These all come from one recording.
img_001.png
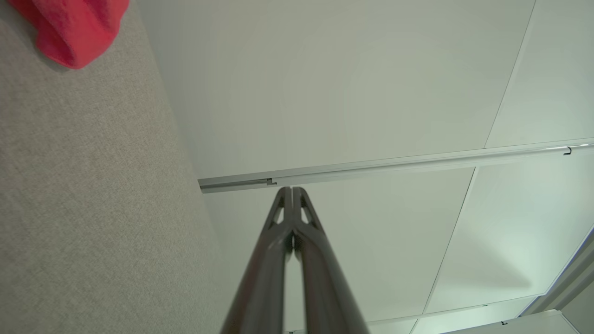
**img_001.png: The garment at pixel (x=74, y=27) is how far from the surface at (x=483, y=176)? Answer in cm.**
In the real scene, the surface at (x=483, y=176) and the garment at pixel (x=74, y=27) are separated by 111.6 cm, point to point.

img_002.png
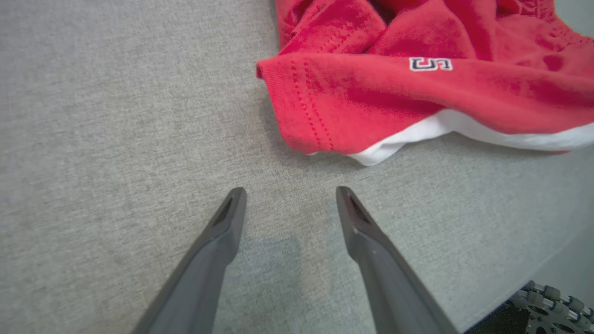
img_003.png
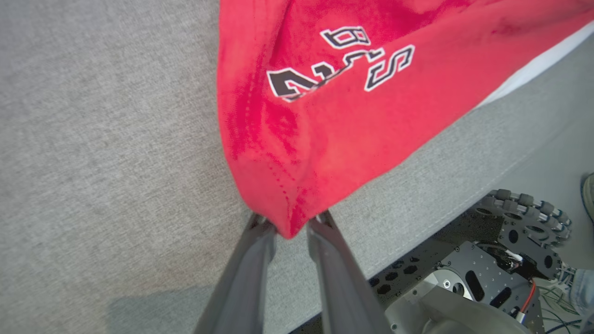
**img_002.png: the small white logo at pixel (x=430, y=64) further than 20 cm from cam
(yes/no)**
No

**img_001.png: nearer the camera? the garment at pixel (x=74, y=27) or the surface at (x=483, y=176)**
From the camera's viewpoint, the closer of the garment at pixel (x=74, y=27) and the surface at (x=483, y=176) is the garment at pixel (x=74, y=27).

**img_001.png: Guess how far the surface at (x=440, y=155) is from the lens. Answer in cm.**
The surface at (x=440, y=155) sits 77.9 cm from the camera.

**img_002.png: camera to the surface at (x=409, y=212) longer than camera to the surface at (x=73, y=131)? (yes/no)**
Yes

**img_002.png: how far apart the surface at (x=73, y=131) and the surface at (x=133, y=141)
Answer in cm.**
The surface at (x=133, y=141) lies at a distance from the surface at (x=73, y=131) of about 2.7 cm.

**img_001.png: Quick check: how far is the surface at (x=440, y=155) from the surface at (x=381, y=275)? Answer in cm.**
Between the surface at (x=440, y=155) and the surface at (x=381, y=275), the distance is 66.3 cm.

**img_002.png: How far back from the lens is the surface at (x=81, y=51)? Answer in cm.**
The surface at (x=81, y=51) appears at a camera distance of 11.2 cm.

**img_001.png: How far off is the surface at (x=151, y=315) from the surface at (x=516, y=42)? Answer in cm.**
The surface at (x=516, y=42) and the surface at (x=151, y=315) are 100.1 cm apart.

